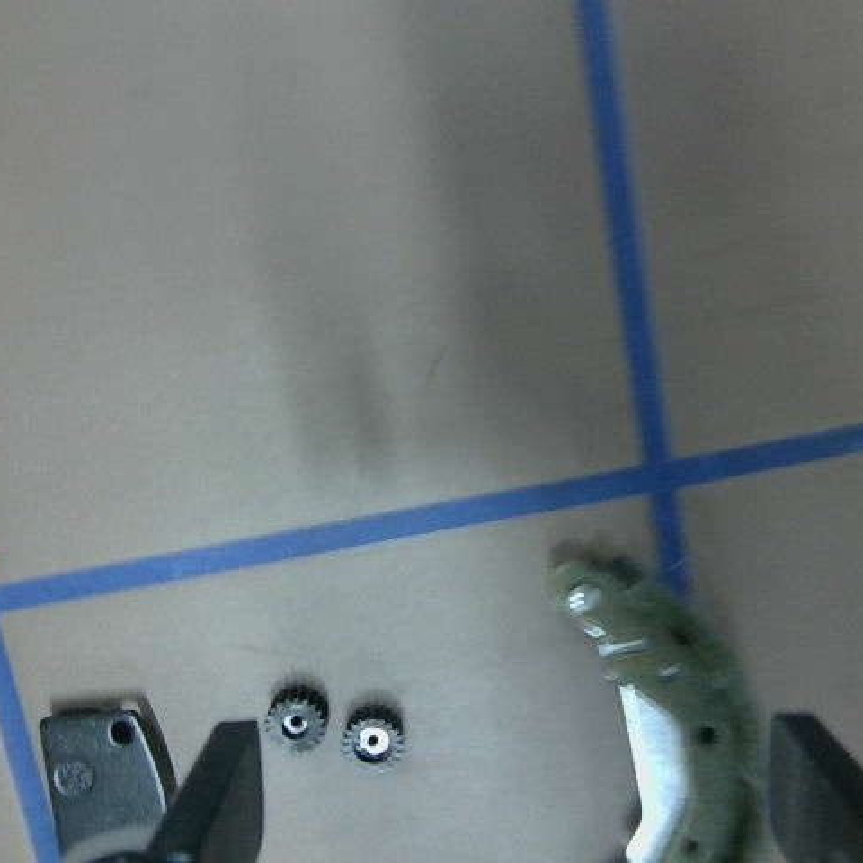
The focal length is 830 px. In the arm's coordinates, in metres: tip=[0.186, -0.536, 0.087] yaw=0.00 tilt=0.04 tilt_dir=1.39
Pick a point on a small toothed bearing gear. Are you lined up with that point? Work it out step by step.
Small toothed bearing gear: pixel (299, 714)
Where the gripper would land: (481, 576)
Error right in the picture ≈ -0.063 m
Error up in the picture ≈ -0.045 m
Picture right, in the arm's axes = (cos(yaw), sin(yaw)) = (cos(0.00), sin(0.00)) = (1.000, 0.000)
Picture up, in the arm's axes = (-sin(yaw), cos(yaw)) = (0.000, 1.000)
Move = error right · picture right + error up · picture up = -0.063 · (1.000, 0.000) + (-0.045) · (0.000, 1.000) = (-0.063, -0.045) m
Goal = tip + move = (0.186, -0.536) + (-0.063, -0.045) = (0.123, -0.581) m
Distance to move = √((-0.063)² + (-0.045)²) = 0.077 m
Lined up (within 0.02 m)? 0.077 ≥ 0.02, so no
